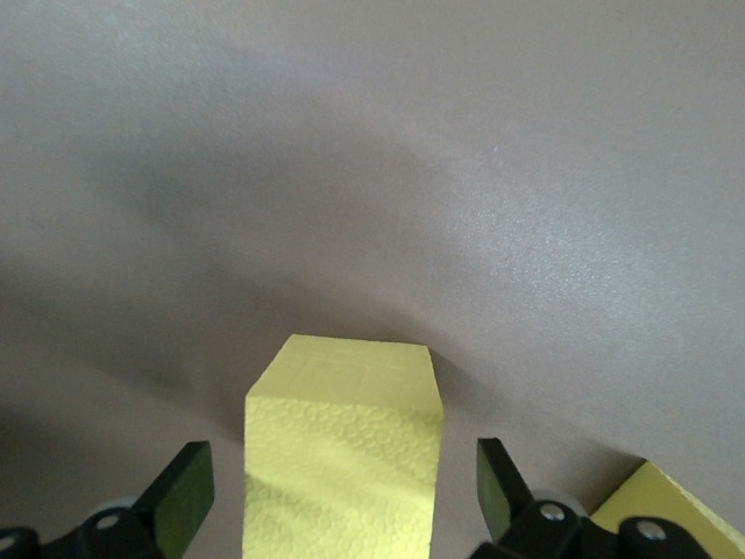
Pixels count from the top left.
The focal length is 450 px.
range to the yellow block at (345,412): 133mm
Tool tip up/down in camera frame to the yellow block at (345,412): up
